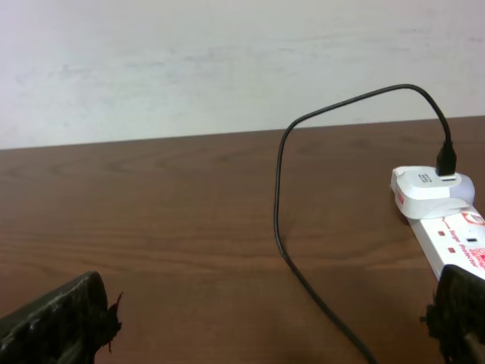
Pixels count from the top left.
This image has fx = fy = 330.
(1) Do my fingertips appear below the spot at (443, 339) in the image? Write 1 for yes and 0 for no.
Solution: 0
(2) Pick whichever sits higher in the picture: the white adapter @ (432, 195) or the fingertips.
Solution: the white adapter @ (432, 195)
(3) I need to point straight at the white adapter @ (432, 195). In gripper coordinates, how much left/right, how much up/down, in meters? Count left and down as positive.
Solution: -0.161, 0.073
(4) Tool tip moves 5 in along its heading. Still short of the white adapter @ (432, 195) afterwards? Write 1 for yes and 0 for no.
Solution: 1
